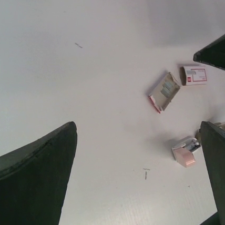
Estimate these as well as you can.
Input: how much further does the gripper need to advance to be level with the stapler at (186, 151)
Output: 83 mm.
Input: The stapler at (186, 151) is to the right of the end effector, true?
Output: Yes.
